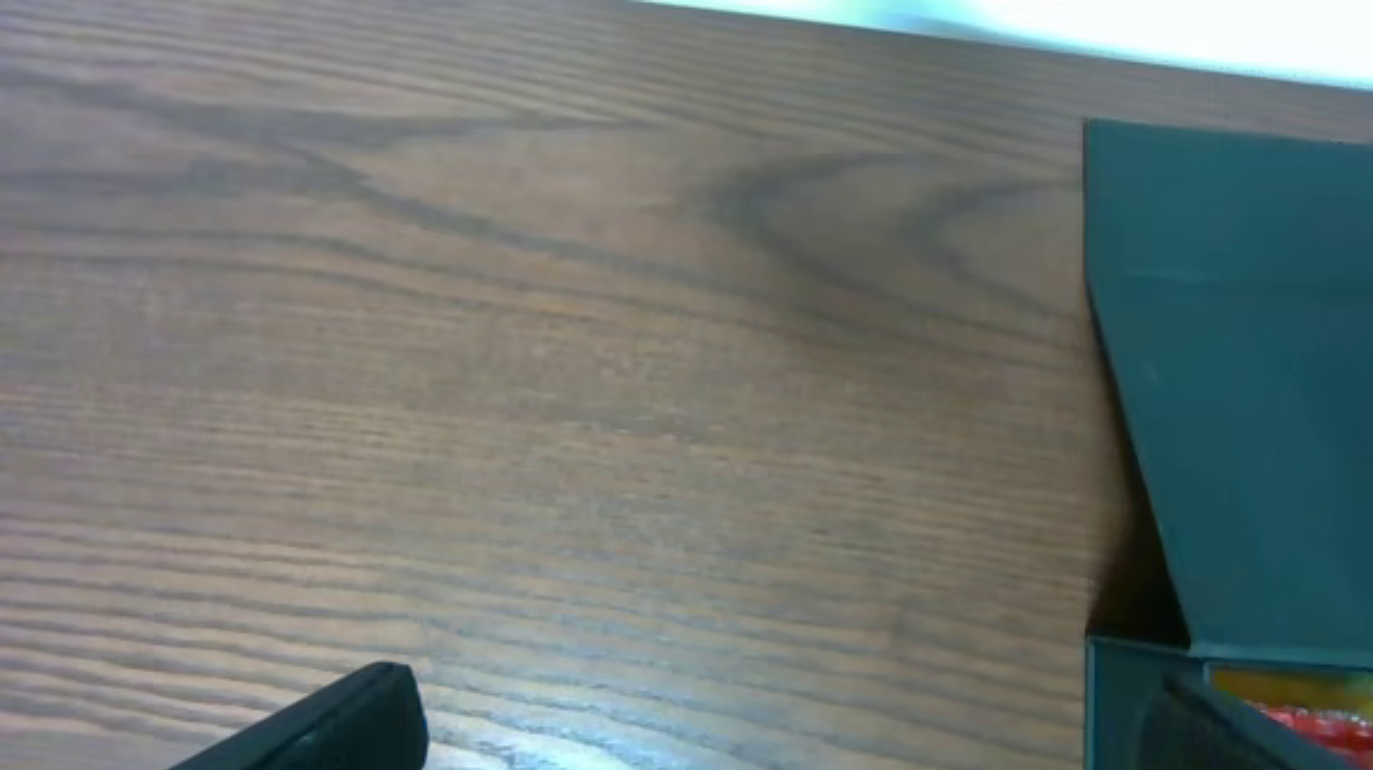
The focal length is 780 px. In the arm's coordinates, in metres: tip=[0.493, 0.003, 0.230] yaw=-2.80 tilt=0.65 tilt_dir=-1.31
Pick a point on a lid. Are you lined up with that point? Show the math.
Lid: pixel (1326, 363)
Going straight down, the gripper lands at: (738, 623)
Gap right in the picture ≈ 0.255 m
Gap up in the picture ≈ 0.113 m
Picture right, in the arm's axes = (cos(yaw), sin(yaw)) = (cos(-2.80), sin(-2.80)) = (-0.942, -0.335)
Picture up, in the arm's axes = (-sin(yaw), cos(yaw)) = (0.335, -0.942)
Move = gap right × picture right + gap up × picture up = 0.255 × (-0.942, -0.335) + 0.113 × (0.335, -0.942) = (-0.202, -0.192) m
Goal = tip + move = (0.493, 0.003) + (-0.202, -0.192) = (0.291, -0.189) m
Distance to move = √((-0.202)² + (-0.192)²) = 0.279 m
Lined up (within 0.02 m)? 0.279 ≥ 0.02, so no
